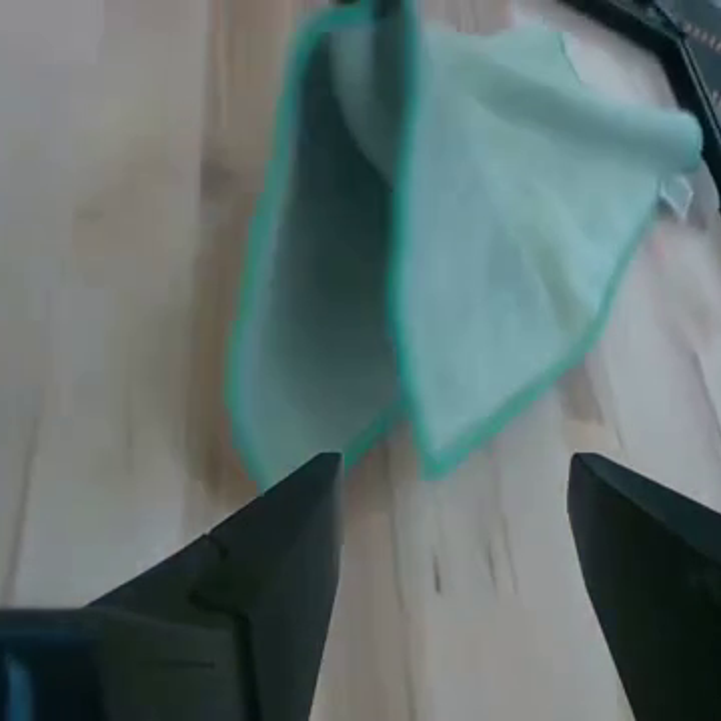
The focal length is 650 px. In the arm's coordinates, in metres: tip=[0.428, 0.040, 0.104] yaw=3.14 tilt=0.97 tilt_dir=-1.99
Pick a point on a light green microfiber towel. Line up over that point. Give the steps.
Light green microfiber towel: pixel (373, 327)
Where the gripper would land: (228, 586)
Error right in the image ~ 0.043 m
Error up in the image ~ 0.101 m
Image right, in the arm's axes = (cos(yaw), sin(yaw)) = (cos(3.14), sin(3.14)) = (-1.000, 0.002)
Image up, in the arm's axes = (-sin(yaw), cos(yaw)) = (-0.002, -1.000)
Move = error right * image right + error up * image up = 0.043 * (-1.000, 0.002) + 0.101 * (-0.002, -1.000) = (-0.043, -0.101) m
Target = tip + move = (0.428, 0.040) + (-0.043, -0.101) = (0.385, -0.061) m
Length of the move = sqrt((-0.043)**2 + (-0.101)**2) = 0.110 m
Lined up before the move (within 0.02 m)? 0.110 >= 0.02, so no
